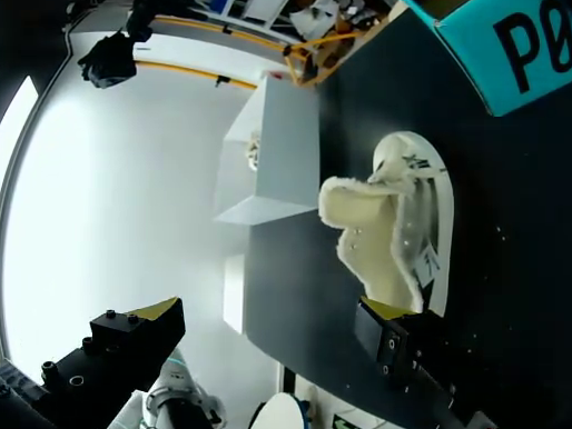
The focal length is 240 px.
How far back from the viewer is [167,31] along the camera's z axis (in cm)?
144.6

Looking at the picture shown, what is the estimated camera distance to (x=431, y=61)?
0.812 ft

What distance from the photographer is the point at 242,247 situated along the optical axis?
66.09 inches

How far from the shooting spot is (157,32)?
1376mm

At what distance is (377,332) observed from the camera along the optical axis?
0.084m

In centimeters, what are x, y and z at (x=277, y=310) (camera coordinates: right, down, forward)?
(-1.9, 24.5, 56.4)

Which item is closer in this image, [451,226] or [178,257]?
[451,226]

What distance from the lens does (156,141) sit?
1.481 metres

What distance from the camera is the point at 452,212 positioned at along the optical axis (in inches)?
8.77

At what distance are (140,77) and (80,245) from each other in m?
1.429

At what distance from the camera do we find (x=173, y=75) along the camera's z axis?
5.210 ft

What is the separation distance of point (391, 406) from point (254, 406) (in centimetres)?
188.2

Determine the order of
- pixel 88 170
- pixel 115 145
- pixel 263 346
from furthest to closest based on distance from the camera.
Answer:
pixel 115 145, pixel 88 170, pixel 263 346

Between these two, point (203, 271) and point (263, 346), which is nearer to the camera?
point (263, 346)

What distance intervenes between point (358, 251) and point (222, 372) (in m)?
1.738

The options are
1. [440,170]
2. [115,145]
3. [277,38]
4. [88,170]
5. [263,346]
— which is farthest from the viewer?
[277,38]

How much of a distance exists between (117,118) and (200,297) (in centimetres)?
149.8

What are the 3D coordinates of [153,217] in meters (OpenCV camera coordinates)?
(-0.894, 0.014, 1.409)

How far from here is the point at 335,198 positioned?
24.2 centimetres

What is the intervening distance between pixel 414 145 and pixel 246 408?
213.5 centimetres

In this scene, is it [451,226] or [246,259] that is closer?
[451,226]

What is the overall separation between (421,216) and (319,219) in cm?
26.9

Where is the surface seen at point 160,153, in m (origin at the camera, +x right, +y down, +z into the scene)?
(-0.896, -0.446, 1.489)
